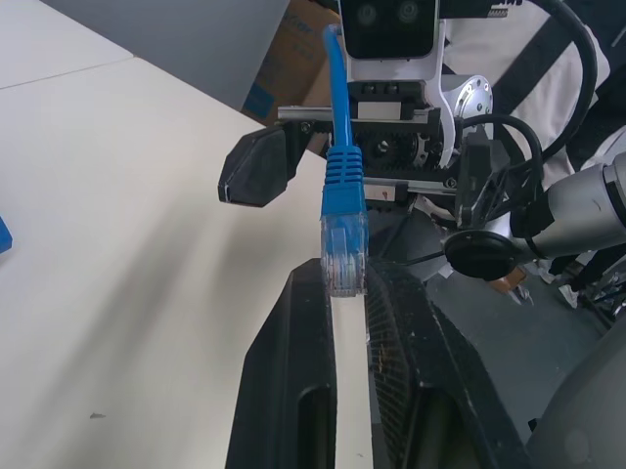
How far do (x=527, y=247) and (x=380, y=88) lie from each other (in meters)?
0.22

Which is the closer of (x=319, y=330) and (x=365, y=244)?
(x=319, y=330)

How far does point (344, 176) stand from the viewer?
0.11 metres

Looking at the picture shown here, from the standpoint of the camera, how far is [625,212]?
0.27 metres

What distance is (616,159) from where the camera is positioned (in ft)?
0.91

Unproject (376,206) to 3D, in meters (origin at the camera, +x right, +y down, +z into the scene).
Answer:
(0.031, -0.015, 0.189)

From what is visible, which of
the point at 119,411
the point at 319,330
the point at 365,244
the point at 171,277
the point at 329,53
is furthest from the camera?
the point at 171,277

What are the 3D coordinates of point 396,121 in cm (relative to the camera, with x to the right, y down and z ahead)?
(3.7, -5.2, 17.2)

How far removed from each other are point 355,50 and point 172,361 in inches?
8.21

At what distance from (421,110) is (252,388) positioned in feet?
0.48

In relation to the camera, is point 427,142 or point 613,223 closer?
point 427,142

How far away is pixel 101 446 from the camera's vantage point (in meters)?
0.19

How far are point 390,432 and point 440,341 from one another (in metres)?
0.02

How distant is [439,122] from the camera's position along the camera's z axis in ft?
0.56

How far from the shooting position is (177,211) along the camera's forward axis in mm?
357

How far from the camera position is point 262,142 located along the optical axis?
6.08 inches

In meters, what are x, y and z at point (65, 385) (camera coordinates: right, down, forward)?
(-0.132, 0.080, 0.203)

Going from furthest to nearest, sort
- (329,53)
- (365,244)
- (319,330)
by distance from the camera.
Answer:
(329,53)
(365,244)
(319,330)

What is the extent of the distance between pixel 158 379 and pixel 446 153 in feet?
0.68

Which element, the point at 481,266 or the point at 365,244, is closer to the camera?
the point at 365,244

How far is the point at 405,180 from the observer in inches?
7.12

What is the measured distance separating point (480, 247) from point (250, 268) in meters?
0.20

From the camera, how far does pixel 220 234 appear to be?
14.28 inches
